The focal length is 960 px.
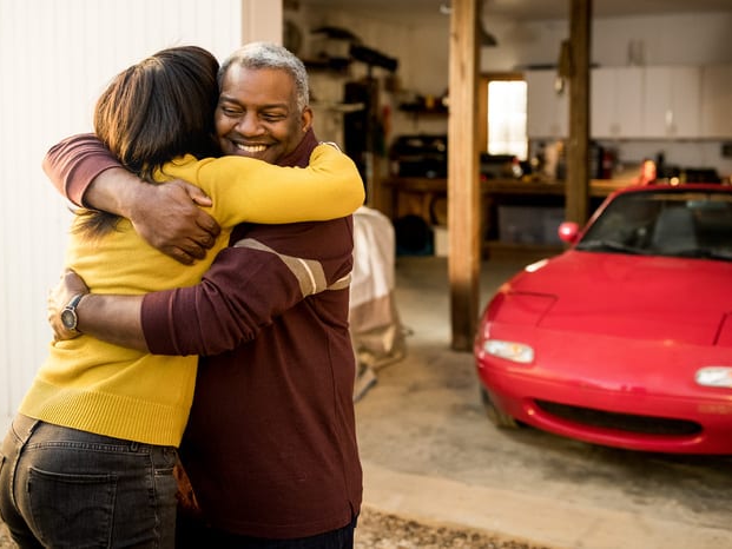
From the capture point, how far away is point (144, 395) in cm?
157

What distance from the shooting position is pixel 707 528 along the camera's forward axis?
364 centimetres

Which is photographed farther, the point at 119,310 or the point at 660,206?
the point at 660,206

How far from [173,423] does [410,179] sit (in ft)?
38.6

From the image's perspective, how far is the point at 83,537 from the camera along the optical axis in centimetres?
154

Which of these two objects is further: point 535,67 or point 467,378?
point 535,67

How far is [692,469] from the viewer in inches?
177

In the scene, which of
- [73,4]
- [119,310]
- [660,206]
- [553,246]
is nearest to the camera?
[119,310]

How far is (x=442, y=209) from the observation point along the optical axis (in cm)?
1350

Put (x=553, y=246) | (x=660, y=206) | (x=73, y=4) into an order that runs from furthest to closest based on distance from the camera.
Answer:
1. (x=553, y=246)
2. (x=660, y=206)
3. (x=73, y=4)

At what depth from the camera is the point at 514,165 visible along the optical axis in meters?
13.2

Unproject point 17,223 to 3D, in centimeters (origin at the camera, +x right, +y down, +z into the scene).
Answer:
(-154, -23, 421)

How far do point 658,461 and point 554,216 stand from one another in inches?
320

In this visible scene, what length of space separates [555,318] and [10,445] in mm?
3288

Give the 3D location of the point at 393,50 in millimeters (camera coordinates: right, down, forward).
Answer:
(394, -3267, 13940)

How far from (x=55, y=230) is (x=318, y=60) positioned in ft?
26.5

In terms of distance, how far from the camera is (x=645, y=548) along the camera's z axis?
3.42m

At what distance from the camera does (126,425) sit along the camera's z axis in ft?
5.06

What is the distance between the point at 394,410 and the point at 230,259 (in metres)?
4.01

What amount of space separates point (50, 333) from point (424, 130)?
1071cm

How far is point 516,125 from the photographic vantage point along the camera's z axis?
46.4 ft

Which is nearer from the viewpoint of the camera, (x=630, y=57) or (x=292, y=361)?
(x=292, y=361)

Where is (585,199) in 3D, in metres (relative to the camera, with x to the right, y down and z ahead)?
(2.08, -0.71, 9.08)
